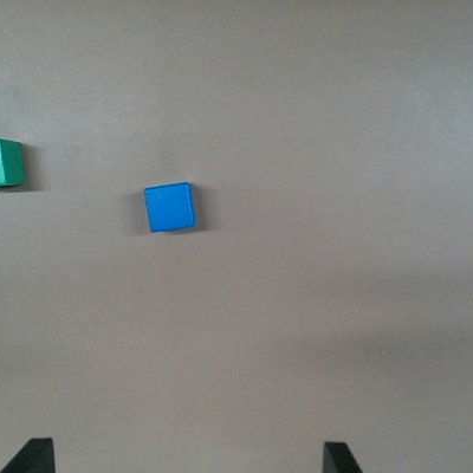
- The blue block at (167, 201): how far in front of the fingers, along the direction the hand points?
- 355 mm
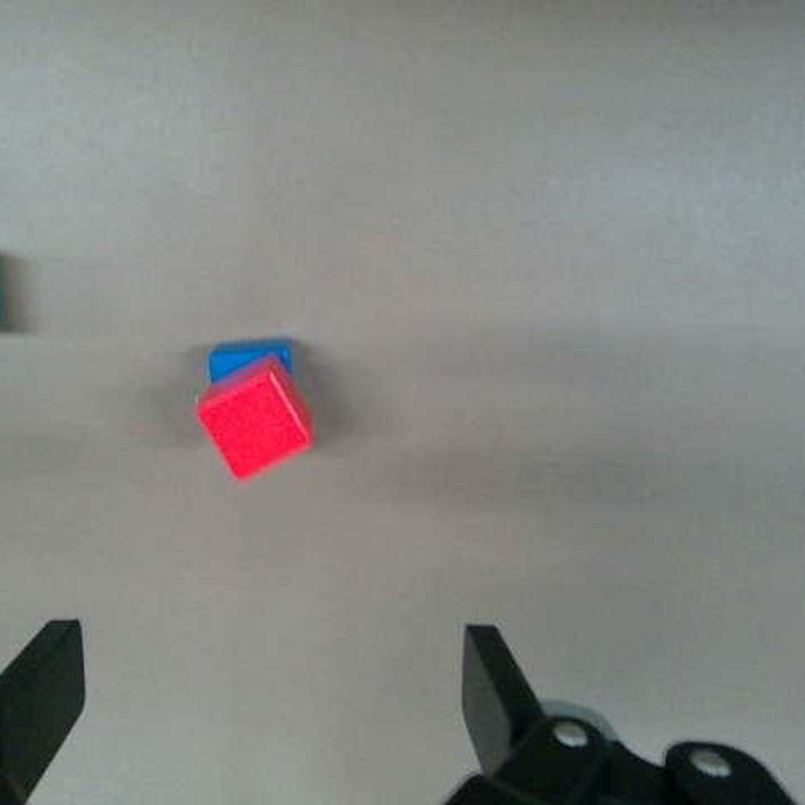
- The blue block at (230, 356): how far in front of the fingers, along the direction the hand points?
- 247 mm
